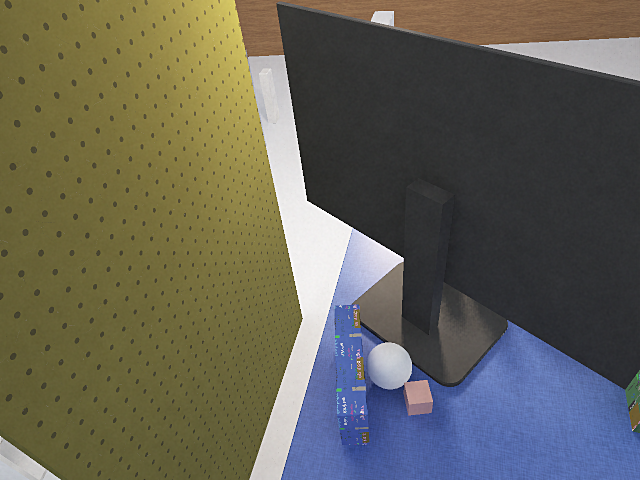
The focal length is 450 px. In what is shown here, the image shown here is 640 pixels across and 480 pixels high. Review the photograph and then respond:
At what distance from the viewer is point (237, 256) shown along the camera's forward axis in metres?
1.063

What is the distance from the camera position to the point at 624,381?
51.1 centimetres

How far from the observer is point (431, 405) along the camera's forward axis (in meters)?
0.623

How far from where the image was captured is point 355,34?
529 mm

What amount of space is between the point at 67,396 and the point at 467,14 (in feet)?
11.382

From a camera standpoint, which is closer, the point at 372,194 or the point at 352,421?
the point at 352,421

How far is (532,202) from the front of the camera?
0.474 meters

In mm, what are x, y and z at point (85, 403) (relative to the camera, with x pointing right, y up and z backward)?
(-325, -227, -623)

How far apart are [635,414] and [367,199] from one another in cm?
46.1

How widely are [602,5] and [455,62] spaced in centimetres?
345.1

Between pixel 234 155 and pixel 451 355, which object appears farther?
pixel 234 155

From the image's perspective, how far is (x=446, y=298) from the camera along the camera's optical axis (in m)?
0.770

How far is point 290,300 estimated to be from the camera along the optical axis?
1506 mm

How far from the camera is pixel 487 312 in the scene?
29.16 inches

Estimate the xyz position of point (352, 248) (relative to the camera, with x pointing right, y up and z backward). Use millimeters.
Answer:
(65, -17, -896)

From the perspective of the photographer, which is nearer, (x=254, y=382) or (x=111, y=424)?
(x=111, y=424)

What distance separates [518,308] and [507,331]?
0.166 metres
